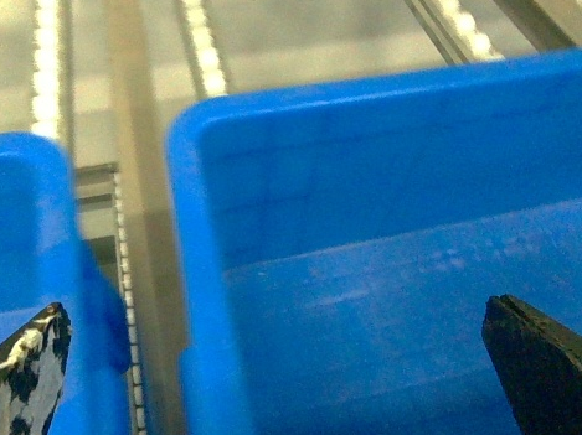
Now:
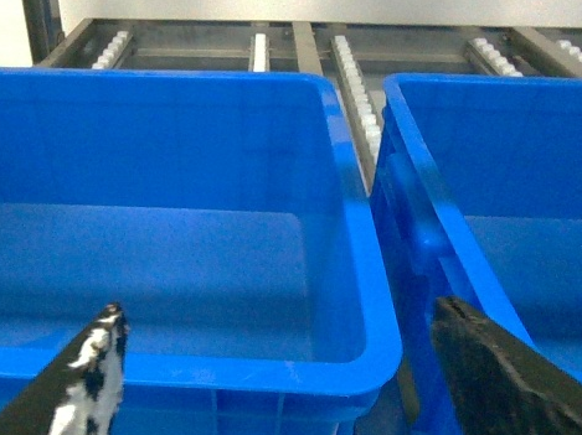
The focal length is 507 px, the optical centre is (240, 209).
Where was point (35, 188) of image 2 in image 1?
out of view
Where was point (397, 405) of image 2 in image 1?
out of view
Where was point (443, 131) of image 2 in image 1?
[287, 162]
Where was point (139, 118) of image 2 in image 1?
out of view
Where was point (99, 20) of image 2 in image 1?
out of view
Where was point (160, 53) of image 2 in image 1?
out of view
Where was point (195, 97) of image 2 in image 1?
out of view
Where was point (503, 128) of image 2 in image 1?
[380, 140]
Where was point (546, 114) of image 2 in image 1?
[445, 111]
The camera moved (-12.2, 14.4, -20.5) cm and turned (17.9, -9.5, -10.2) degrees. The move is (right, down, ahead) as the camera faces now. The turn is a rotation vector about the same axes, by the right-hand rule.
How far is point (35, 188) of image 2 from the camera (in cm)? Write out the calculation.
Same point in image 1: out of view, so can't triangulate
Depth ~ 53.8 cm
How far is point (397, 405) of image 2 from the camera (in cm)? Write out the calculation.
Same point in image 1: out of view, so can't triangulate
Depth ~ 35.8 cm
